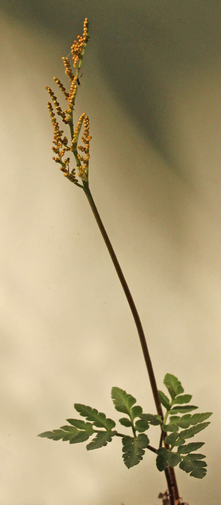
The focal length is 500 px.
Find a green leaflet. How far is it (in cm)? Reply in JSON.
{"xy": [69, 434], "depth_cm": 16.2}
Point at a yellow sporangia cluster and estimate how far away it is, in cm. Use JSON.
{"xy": [68, 114], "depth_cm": 15.7}
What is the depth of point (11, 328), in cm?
20.7
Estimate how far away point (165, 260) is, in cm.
20.7
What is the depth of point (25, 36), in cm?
18.8
